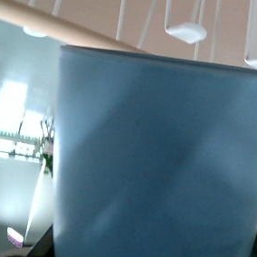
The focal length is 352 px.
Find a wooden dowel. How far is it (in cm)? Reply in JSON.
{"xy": [25, 16], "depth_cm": 21.2}
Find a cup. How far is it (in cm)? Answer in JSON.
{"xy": [164, 175], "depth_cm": 9.2}
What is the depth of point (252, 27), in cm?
33.8
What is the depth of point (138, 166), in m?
0.09
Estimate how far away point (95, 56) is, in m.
0.09
